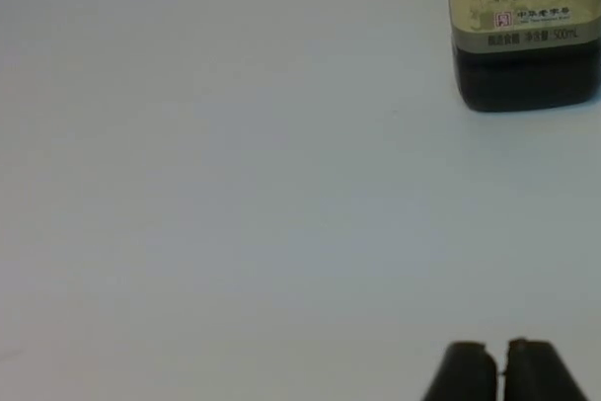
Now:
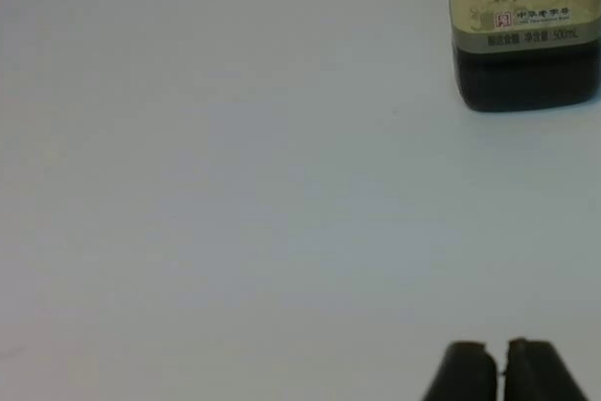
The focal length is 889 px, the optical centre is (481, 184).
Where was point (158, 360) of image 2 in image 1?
[156, 362]
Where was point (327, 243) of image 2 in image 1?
[325, 243]
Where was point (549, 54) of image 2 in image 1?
[549, 54]
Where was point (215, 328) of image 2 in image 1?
[213, 329]
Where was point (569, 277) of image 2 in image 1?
[569, 277]
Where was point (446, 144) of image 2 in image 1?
[446, 144]
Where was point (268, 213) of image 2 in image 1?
[267, 213]
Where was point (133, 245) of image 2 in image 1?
[131, 245]
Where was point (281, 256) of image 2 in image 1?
[280, 256]
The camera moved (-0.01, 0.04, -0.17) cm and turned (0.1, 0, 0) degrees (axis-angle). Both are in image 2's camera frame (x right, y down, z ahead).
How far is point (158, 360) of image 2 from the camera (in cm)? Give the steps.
Same point in image 1: (156, 362)
Lens distortion: small
With the camera's turn undone = (156, 362) rotated by (-0.1, 0, 0) degrees = (156, 364)
Shift in y = 364 - 360 = 4 px, too small to triangulate
Estimated depth ≈ 30.1 cm
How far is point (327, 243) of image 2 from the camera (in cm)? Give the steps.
Same point in image 1: (325, 243)
Lens distortion: small
With the camera's turn undone = (325, 243) rotated by (-0.1, 0, 0) degrees = (325, 245)
Shift in x = 325 - 327 = -2 px, too small to triangulate
Estimated depth ≈ 34.0 cm
